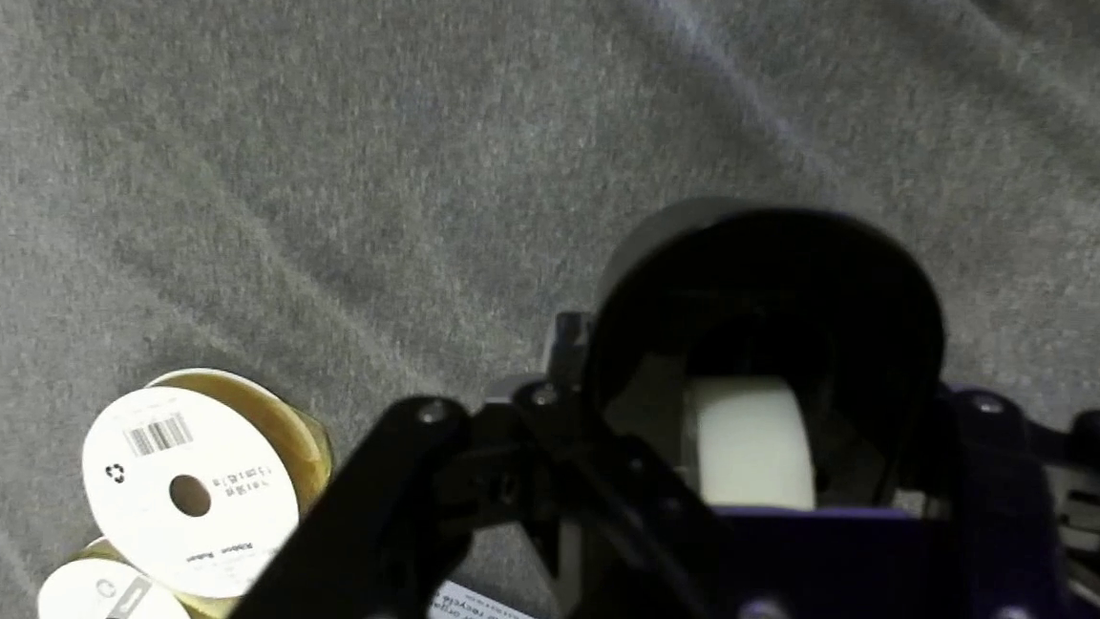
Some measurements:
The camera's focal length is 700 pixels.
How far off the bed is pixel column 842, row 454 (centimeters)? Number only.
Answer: 12.5
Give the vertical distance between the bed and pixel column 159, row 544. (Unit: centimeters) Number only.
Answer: 2.0
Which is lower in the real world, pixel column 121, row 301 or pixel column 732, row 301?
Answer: pixel column 121, row 301
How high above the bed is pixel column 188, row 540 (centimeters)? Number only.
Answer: 2.0
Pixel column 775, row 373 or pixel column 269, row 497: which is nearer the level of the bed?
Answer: pixel column 269, row 497
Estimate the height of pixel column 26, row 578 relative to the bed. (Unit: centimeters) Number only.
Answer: 0.0
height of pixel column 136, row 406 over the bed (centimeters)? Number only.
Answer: 1.5
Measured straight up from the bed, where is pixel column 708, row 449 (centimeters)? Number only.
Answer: 14.3
